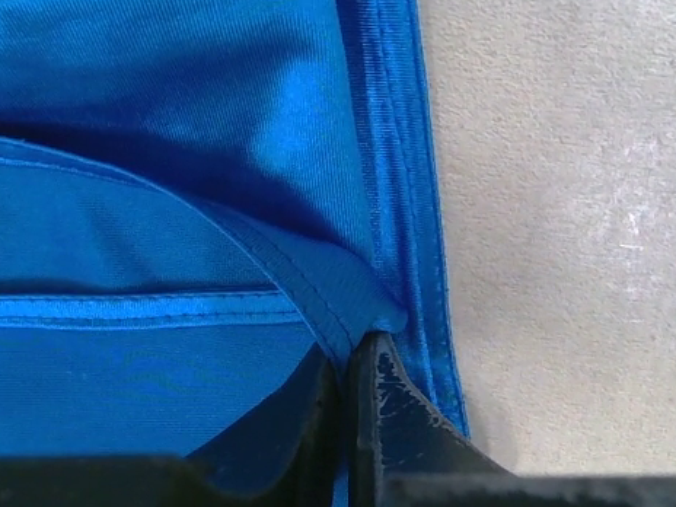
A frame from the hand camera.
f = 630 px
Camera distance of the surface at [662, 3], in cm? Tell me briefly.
The surface at [662, 3] has a depth from the camera of 11.6 centimeters.
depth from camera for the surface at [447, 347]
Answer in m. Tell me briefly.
The surface at [447, 347] lies at roughly 0.151 meters from the camera.
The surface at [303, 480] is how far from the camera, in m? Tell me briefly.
From the lens, the surface at [303, 480] is about 0.070 meters away.
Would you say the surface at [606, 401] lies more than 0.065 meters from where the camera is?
Yes
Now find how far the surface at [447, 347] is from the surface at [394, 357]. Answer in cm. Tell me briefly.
The 3D distance between the surface at [394, 357] and the surface at [447, 347] comes to 2.6 centimeters.
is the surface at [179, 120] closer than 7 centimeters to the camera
No
